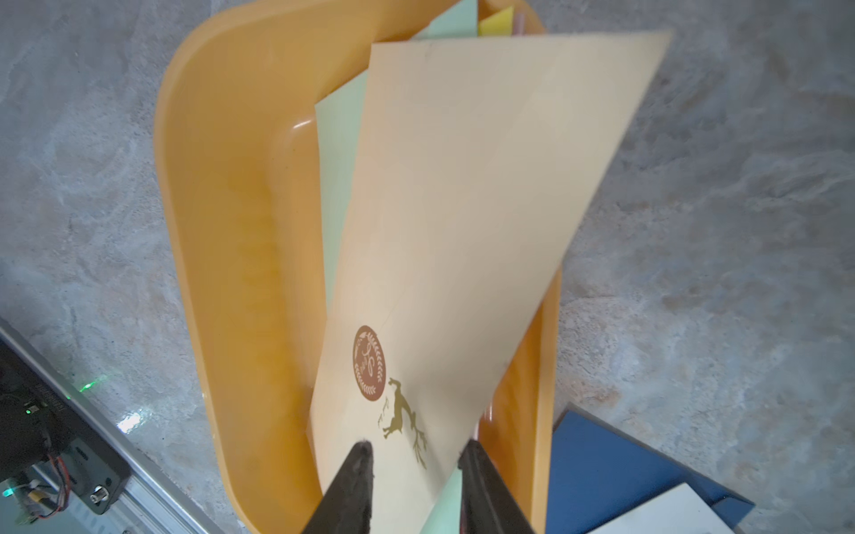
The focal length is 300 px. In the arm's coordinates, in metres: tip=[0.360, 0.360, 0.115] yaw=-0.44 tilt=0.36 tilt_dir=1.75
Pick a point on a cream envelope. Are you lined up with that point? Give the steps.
Cream envelope: pixel (497, 121)
Going straight down, the gripper lands at: (449, 339)
Gap right in the image ≈ 0.020 m
Gap up in the image ≈ 0.091 m
Image right, in the arm's axes = (cos(yaw), sin(yaw)) = (cos(-0.44), sin(-0.44)) = (0.905, -0.426)
Image up, in the arm's axes = (-sin(yaw), cos(yaw)) = (0.426, 0.905)
Move = gap right × image right + gap up × image up = 0.020 × (0.905, -0.426) + 0.091 × (0.426, 0.905) = (0.057, 0.074) m
Target = tip + move = (0.360, 0.360) + (0.057, 0.074) = (0.417, 0.434) m
Length of the move = √(0.057² + 0.074²) = 0.093 m
Lined up (within 0.02 m)? 0.093 ≥ 0.02, so no
